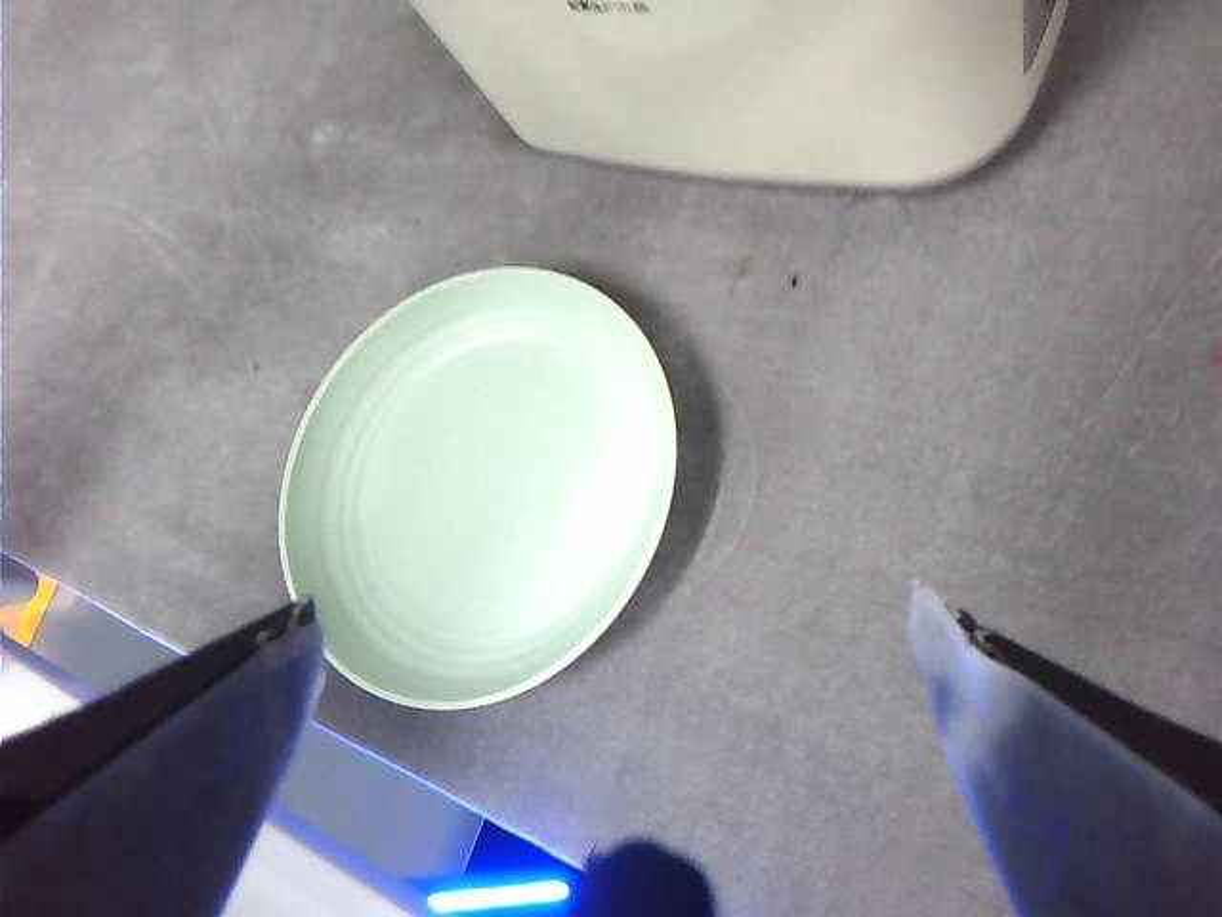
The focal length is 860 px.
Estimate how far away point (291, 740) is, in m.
0.118
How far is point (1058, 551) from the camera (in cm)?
30.0
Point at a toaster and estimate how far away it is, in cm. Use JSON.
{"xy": [766, 96], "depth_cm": 31.2}
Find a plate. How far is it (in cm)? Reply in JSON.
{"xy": [476, 478], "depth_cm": 39.5}
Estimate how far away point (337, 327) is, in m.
0.466
